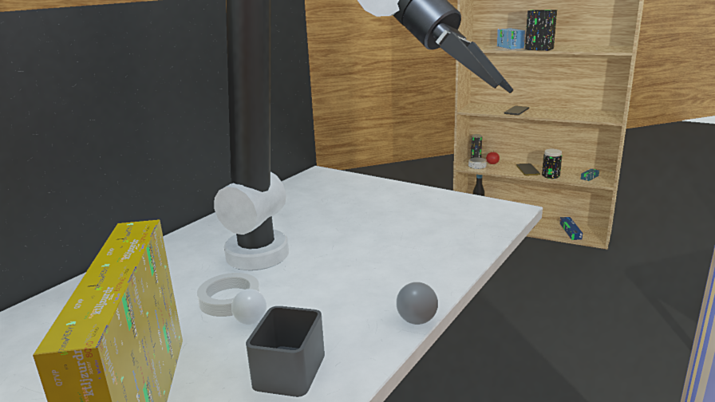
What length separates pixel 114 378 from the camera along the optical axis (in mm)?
557

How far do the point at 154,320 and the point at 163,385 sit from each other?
0.09 metres

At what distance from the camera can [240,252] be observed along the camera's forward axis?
1.07 m

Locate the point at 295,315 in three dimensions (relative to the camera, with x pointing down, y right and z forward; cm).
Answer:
(16.8, -9.0, 81.8)

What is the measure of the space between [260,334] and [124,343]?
0.721ft

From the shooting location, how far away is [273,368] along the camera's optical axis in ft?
2.42

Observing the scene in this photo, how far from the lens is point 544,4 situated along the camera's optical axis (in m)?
2.47

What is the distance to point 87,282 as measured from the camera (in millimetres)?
634

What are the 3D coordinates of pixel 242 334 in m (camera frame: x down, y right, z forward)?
(0.211, -0.182, 0.883)

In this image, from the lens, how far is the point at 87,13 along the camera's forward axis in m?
1.01

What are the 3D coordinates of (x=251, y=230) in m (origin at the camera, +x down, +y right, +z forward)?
(0.054, -0.197, 1.042)

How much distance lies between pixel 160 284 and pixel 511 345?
1.44 meters

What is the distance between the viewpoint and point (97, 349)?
1.711 ft

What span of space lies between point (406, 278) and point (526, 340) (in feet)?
3.56

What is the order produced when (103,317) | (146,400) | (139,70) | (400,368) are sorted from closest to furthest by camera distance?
(103,317) < (146,400) < (400,368) < (139,70)

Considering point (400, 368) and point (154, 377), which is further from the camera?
point (400, 368)

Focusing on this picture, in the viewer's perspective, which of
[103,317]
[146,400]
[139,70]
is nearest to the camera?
[103,317]

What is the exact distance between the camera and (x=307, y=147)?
1.62m

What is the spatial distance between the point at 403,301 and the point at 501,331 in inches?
48.82

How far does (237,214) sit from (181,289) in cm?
16.8

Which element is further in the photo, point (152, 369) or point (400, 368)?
point (400, 368)

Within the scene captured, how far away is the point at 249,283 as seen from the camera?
0.99 metres

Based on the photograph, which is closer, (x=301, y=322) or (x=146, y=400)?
(x=146, y=400)
